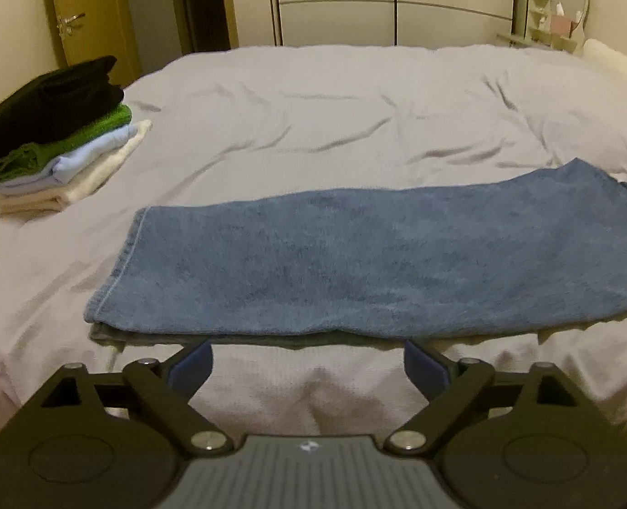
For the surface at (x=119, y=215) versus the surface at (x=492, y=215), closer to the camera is the surface at (x=492, y=215).
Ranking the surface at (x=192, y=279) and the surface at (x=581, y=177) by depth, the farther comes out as the surface at (x=581, y=177).
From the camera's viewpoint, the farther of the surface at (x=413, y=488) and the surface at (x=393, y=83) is the surface at (x=393, y=83).
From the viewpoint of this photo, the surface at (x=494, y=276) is 270 millimetres away.
